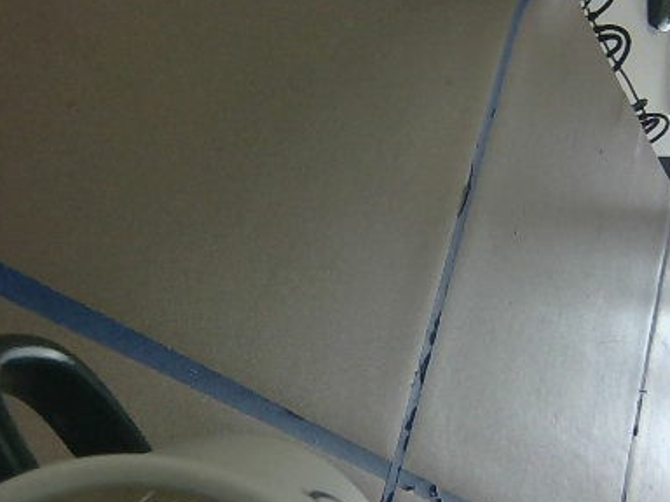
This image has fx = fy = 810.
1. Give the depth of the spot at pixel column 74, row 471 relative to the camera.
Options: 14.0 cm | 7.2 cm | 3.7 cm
14.0 cm
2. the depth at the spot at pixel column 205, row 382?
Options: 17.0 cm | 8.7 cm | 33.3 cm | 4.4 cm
33.3 cm
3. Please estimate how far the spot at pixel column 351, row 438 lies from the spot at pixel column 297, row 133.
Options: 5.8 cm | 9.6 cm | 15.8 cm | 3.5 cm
15.8 cm
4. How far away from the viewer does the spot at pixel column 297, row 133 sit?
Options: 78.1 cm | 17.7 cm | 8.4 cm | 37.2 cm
37.2 cm
